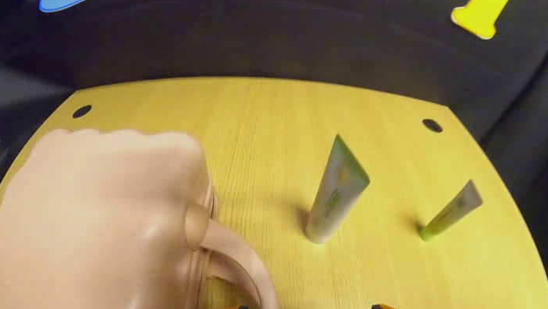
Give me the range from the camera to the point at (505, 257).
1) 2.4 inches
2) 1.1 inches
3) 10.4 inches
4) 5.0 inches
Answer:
3
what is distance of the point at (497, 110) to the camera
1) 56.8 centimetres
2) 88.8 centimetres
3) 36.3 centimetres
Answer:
1
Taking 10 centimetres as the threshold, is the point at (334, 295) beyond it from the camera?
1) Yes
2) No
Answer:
1
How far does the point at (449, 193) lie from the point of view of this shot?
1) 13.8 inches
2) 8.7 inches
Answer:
1
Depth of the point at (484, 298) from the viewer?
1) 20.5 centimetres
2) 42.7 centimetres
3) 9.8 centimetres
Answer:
1
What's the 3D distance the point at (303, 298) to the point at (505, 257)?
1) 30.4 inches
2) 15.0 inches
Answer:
2
